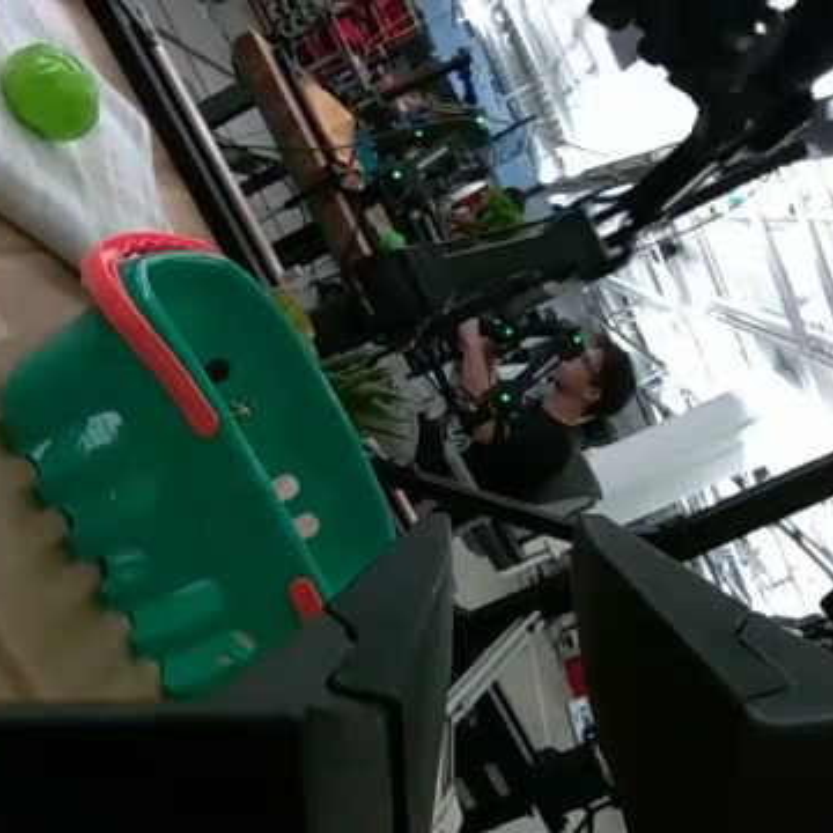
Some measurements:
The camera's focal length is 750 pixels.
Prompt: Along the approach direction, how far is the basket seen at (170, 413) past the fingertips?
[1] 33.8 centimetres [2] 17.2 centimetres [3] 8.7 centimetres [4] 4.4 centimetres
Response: [2]

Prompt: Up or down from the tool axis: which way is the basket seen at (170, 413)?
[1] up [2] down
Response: [2]

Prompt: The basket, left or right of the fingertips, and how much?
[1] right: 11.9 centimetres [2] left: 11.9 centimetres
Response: [2]

